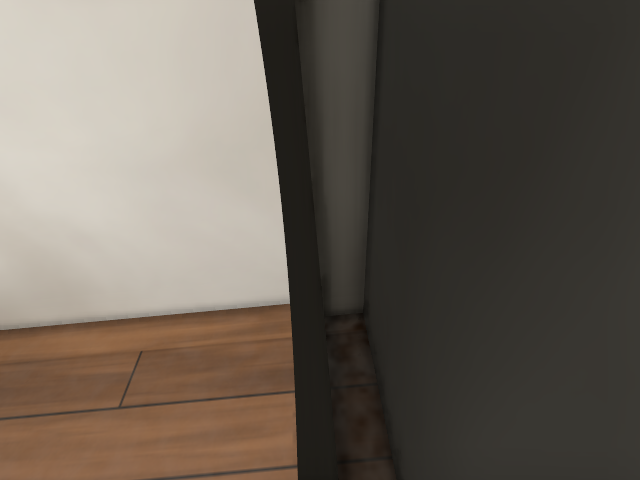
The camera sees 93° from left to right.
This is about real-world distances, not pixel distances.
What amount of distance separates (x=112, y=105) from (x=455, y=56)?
1.615ft

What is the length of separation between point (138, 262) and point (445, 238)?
2.220 feet

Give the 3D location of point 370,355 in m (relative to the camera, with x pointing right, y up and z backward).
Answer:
(0.115, -0.264, -0.697)

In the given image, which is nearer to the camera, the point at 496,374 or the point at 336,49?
the point at 496,374

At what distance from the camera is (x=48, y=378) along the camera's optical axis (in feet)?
2.313

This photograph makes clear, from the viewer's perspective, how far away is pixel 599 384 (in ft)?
0.367

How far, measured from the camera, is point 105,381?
2.267 feet

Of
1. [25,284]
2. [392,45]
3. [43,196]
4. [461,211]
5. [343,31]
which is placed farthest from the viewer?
[25,284]

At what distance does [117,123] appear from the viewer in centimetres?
48.2

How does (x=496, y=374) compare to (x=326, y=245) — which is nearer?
(x=496, y=374)

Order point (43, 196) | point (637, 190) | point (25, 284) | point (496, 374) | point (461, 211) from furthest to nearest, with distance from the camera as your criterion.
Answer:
point (25, 284) > point (43, 196) > point (461, 211) > point (496, 374) > point (637, 190)

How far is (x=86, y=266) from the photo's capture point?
0.682m

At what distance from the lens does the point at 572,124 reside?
0.113 metres

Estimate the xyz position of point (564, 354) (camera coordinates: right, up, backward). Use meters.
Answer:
(0.102, -0.048, -0.127)

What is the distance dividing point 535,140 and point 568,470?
14.3 cm

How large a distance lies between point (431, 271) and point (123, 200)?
56.9cm

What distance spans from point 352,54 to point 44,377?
0.935 m

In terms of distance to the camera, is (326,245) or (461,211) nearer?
(461,211)

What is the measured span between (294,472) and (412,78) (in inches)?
25.00

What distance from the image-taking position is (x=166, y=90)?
1.495ft

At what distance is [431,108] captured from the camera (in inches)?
9.43

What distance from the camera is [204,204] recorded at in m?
0.593

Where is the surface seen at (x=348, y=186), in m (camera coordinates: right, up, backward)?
(0.049, 0.093, -0.529)
